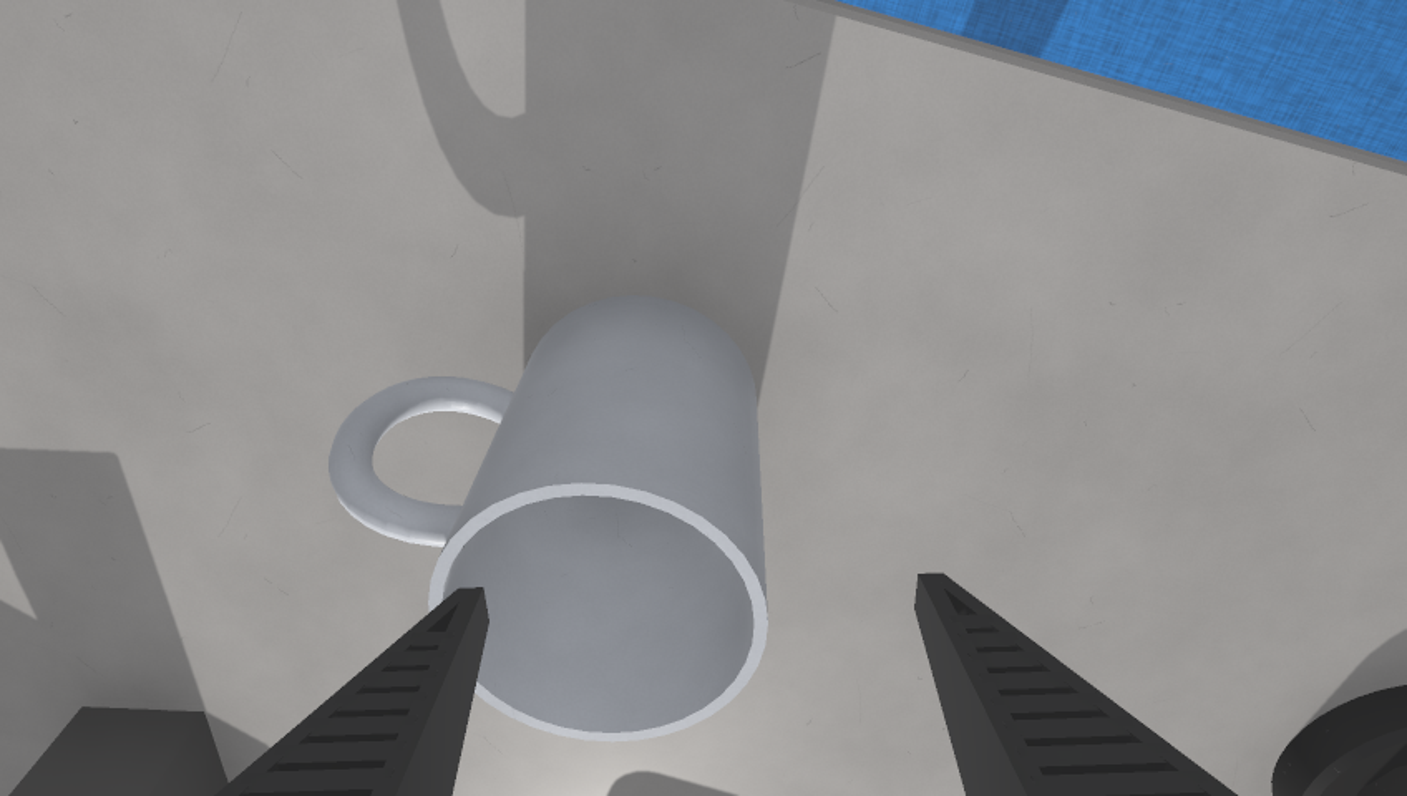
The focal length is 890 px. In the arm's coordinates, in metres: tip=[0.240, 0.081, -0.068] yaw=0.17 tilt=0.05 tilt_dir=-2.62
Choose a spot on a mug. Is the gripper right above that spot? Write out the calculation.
Mug: at (596, 569)
Spot straight below the gripper: (704, 534)
Offset right in the image ≈ -0.035 m
Offset up in the image ≈ -0.057 m
Image right, in the arm's axes = (cos(yaw), sin(yaw)) = (cos(0.17), sin(0.17)) = (0.986, 0.169)
Image up, in the arm's axes = (-sin(yaw), cos(yaw)) = (-0.169, 0.986)
Move = offset right × image right + offset up × image up = -0.035 × (0.986, 0.169) + (-0.057) × (-0.169, 0.986) = (-0.025, -0.062) m
Goal = tip + move = (0.240, 0.081) + (-0.025, -0.062) = (0.215, 0.019) m
Length of the move = √((-0.025)² + (-0.062)²) = 0.067 m
Lined up (within 0.02 m)? 0.067 ≥ 0.02, so no
